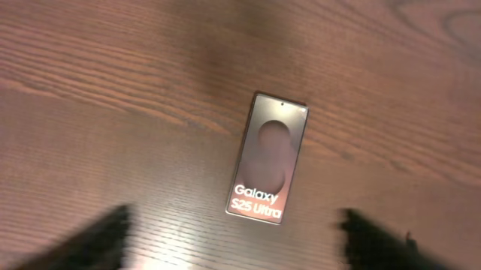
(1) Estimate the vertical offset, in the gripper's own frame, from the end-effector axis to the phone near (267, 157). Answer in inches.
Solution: Down by 4 inches.
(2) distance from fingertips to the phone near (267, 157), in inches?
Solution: 9 inches.
